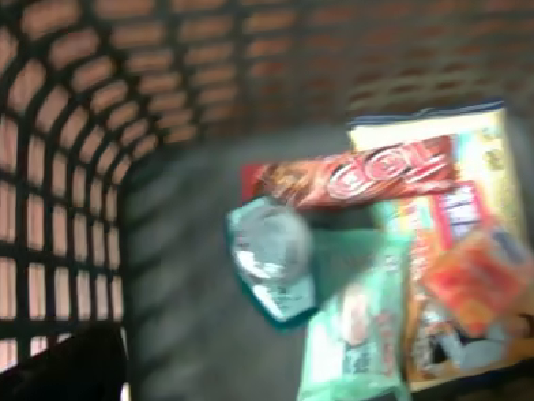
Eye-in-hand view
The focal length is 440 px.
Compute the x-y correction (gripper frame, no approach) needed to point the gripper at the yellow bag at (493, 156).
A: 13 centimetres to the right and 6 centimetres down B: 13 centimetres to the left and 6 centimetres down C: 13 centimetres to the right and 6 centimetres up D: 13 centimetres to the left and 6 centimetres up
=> A
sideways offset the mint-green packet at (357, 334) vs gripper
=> 2 centimetres to the right
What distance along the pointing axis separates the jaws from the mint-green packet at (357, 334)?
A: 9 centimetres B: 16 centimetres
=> B
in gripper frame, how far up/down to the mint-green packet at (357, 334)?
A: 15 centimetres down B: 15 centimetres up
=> A
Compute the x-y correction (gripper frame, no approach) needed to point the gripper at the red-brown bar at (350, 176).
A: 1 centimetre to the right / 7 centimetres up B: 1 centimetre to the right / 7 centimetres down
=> B
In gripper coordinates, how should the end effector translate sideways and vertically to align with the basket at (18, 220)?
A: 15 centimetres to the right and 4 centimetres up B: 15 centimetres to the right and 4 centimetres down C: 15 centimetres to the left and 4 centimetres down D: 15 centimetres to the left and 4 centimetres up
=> C
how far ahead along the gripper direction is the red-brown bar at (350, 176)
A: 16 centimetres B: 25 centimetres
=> B
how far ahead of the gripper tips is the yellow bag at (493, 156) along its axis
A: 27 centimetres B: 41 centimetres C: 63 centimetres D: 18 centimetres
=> A
